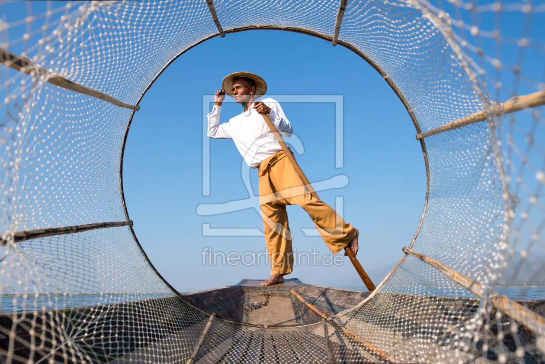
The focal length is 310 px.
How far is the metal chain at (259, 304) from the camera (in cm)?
400.8
